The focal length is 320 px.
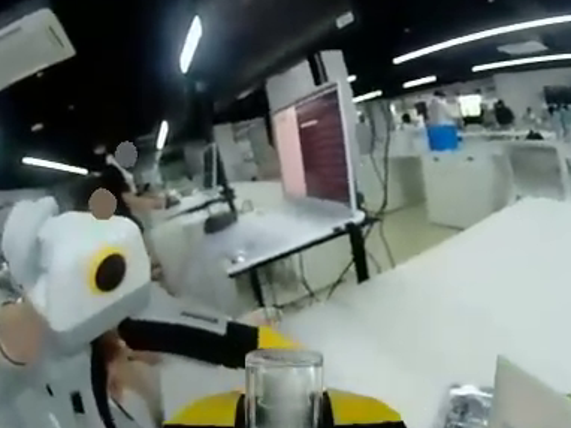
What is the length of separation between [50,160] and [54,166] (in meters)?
0.142

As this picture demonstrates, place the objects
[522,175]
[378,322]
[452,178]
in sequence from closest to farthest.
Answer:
[378,322] < [522,175] < [452,178]

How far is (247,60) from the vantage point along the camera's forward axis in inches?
25.42

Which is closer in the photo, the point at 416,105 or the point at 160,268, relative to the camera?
the point at 160,268

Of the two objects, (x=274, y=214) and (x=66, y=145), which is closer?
(x=274, y=214)

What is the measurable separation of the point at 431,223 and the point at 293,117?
106.10 inches

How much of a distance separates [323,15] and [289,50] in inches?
4.65

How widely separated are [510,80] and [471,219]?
3.341 metres

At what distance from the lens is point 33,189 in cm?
365.4

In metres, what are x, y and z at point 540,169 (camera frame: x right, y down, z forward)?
(1.456, -0.311, 1.383)

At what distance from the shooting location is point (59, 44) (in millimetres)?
1803

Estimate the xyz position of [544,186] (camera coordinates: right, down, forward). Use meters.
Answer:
(1.482, -0.218, 1.373)

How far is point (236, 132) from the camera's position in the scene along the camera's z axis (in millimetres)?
4989

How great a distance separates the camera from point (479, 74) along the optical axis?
4.287 metres

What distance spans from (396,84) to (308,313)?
206.43 inches

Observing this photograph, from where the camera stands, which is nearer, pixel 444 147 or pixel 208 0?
pixel 208 0

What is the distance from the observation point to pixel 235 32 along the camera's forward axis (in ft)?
2.135

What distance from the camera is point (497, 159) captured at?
195.4 cm

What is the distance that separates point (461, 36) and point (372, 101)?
194.1 centimetres

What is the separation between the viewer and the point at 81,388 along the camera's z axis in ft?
0.413

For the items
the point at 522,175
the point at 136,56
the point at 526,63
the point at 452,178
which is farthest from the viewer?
the point at 526,63

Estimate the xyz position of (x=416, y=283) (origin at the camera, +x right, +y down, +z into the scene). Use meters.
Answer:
(0.239, 0.122, 0.534)

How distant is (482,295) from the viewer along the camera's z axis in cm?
42.9
